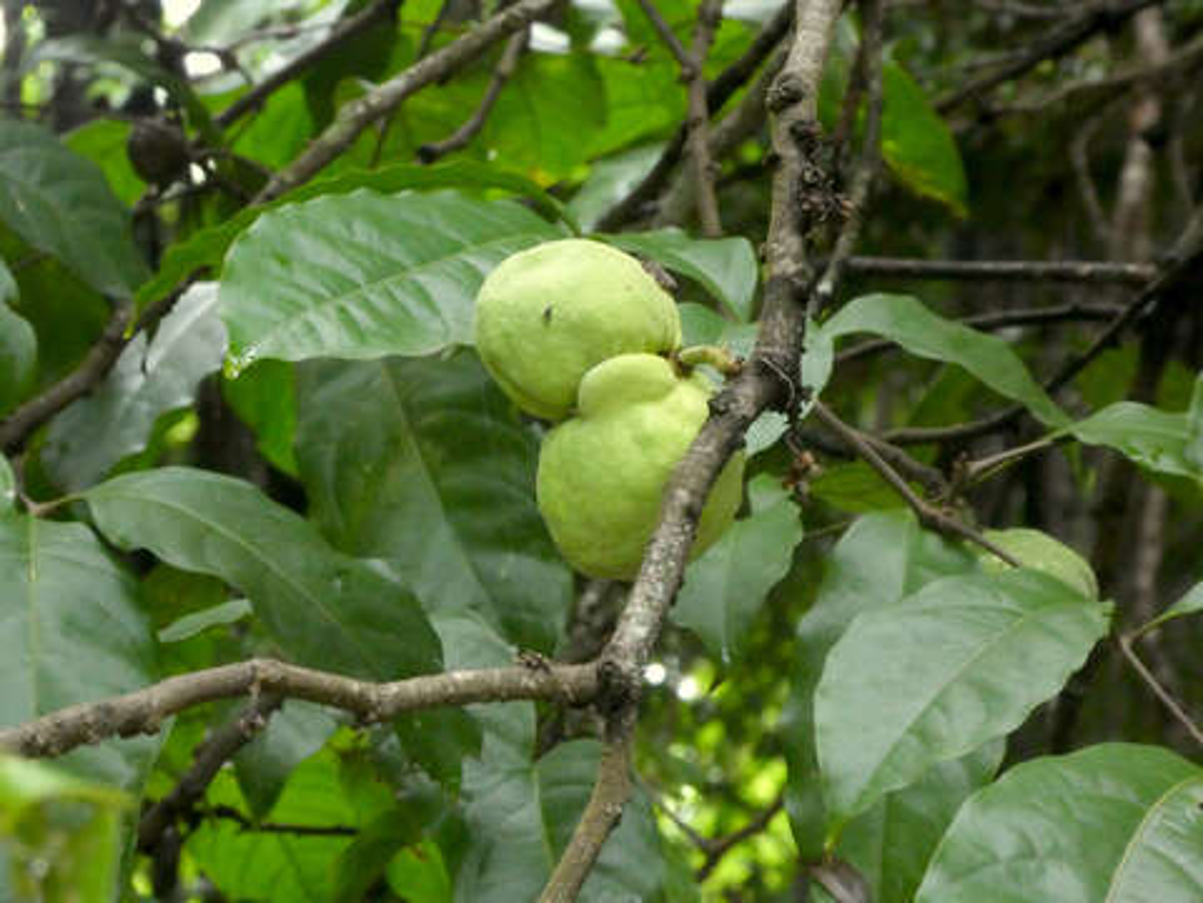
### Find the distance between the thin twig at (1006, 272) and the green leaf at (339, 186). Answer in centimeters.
Approximately 41.5 centimeters.

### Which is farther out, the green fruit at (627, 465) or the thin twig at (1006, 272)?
The thin twig.

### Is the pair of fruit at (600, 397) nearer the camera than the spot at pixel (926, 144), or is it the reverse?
The pair of fruit at (600, 397).

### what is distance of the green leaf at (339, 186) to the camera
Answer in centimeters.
Approximately 66.4 centimeters.

